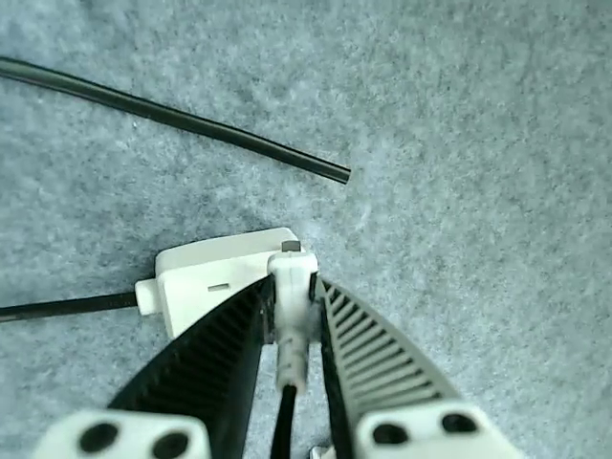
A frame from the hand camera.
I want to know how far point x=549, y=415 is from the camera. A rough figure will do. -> Roughly 28 cm.
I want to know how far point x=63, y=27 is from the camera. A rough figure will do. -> Roughly 11 cm.
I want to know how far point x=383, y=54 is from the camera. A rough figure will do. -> Roughly 14 cm.
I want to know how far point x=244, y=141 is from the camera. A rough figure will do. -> Roughly 14 cm.
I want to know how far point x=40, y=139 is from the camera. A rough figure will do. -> Roughly 12 cm.
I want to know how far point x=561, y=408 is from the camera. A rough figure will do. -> Roughly 28 cm.
